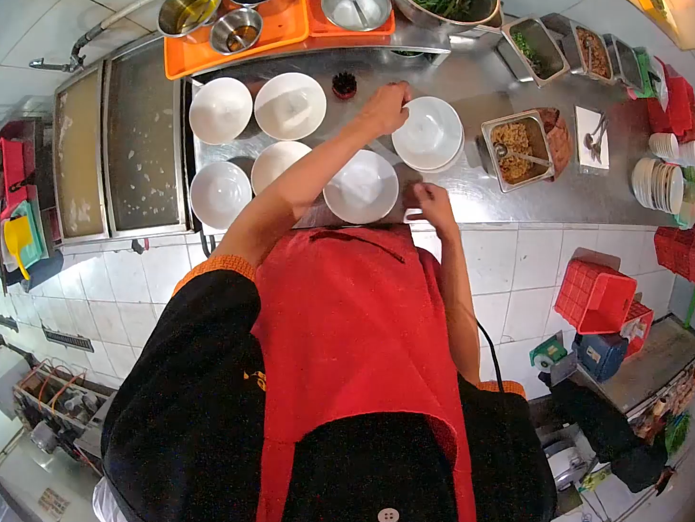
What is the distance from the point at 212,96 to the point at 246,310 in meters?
0.570

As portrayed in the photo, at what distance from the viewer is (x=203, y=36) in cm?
46.6

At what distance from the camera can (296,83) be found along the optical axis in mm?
551

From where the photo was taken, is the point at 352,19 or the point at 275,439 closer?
the point at 275,439

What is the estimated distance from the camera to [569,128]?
1.963 feet

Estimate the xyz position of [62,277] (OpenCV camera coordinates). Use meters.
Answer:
(-2.418, 0.149, 1.597)

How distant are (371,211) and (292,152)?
22.0 cm

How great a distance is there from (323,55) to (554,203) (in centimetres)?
73.0

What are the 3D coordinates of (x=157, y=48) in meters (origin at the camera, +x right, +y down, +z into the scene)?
(-0.545, -0.626, 0.550)

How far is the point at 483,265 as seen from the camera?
1.649 metres

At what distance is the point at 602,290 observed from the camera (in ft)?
5.068

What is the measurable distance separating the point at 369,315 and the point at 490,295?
168.6cm

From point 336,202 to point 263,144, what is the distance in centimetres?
23.4

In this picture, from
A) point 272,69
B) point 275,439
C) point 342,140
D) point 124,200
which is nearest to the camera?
point 275,439

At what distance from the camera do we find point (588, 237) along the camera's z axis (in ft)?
5.177

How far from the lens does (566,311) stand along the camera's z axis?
1685 mm

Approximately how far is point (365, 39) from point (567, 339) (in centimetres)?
246.3

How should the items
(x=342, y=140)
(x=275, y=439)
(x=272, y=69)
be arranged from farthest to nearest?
(x=272, y=69) → (x=342, y=140) → (x=275, y=439)

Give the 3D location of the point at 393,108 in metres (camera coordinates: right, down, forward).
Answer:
(0.083, -0.263, 0.457)

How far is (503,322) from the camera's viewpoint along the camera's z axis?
1.786 metres

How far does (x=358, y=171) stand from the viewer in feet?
2.081

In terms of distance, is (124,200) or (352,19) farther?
(124,200)
